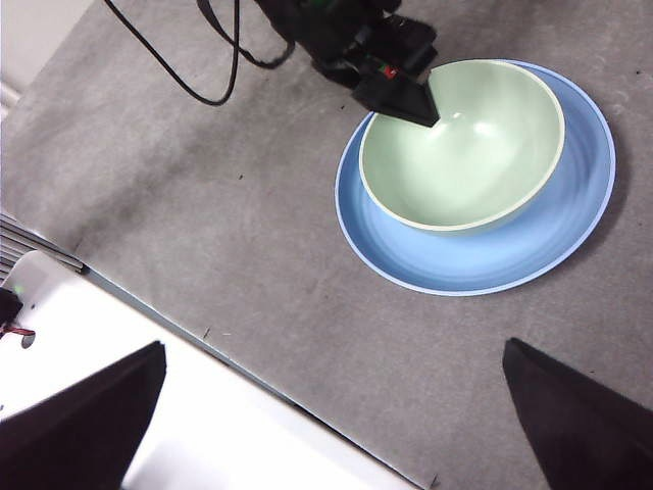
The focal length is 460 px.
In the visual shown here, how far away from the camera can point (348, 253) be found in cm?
38.4

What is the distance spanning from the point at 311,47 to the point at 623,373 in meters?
0.29

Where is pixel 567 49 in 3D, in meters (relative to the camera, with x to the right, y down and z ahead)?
(0.190, -0.158, 0.377)

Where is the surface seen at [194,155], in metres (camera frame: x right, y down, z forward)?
(-0.154, -0.096, 0.506)

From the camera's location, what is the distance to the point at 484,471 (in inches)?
11.27

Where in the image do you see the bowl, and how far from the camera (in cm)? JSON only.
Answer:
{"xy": [464, 143], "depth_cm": 37.7}

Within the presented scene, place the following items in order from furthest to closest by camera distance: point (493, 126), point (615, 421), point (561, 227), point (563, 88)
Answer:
point (493, 126) > point (563, 88) > point (561, 227) > point (615, 421)

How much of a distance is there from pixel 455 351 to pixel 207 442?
206 mm

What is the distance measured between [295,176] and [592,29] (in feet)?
0.91

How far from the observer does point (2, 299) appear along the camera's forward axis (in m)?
0.49

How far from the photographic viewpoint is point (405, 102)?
0.34 m

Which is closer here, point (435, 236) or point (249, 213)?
point (435, 236)

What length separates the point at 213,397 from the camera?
1.242 feet

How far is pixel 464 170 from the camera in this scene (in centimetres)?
36.6

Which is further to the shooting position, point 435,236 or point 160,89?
point 160,89

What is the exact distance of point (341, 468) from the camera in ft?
1.05

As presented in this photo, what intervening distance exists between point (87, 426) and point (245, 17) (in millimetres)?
575

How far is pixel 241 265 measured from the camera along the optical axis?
1.384 ft
